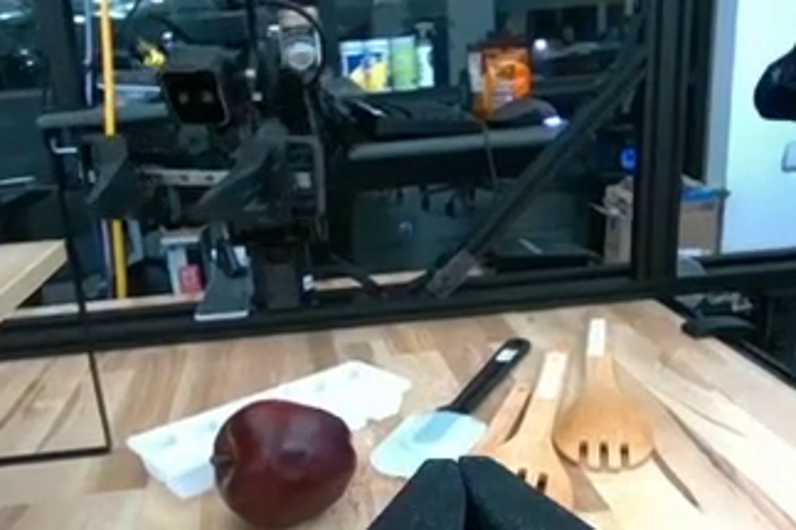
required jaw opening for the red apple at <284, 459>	7.7 centimeters
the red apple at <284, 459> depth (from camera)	42.7 centimeters
